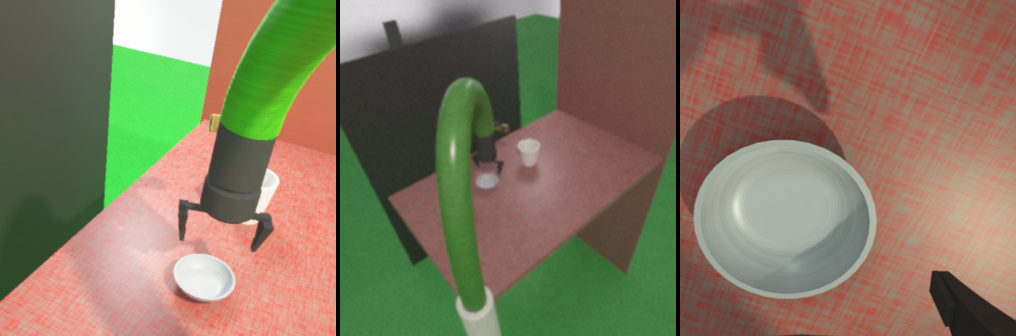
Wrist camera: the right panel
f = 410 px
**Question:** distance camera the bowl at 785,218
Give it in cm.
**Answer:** Around 19.7 cm.

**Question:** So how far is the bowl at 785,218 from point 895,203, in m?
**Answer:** Straight line: 0.055 m.

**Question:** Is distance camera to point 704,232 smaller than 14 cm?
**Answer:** no

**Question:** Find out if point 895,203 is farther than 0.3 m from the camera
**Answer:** no

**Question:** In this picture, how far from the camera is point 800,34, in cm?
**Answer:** The depth is 16.9 cm.

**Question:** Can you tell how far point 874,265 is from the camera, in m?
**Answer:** I'd estimate 0.217 m.

